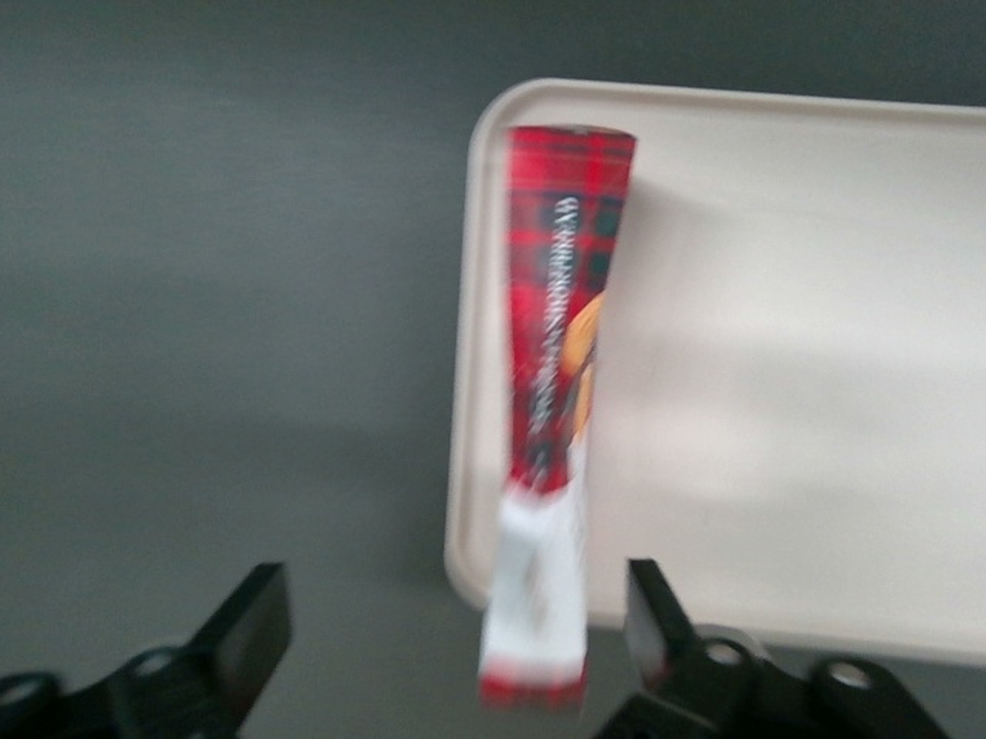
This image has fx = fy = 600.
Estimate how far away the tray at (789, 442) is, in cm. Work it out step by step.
True size: about 26.7 cm
Edge pixels: (713, 621), (748, 94)
Size in the image = sqrt((748 - 713)^2 + (621 - 94)^2) = 528 px
Distance = focal length * true size / size in the image = 600 * 26.7 / 528 = 30.3 cm
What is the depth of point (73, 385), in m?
0.32
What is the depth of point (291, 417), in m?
0.32
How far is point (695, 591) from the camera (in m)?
0.32
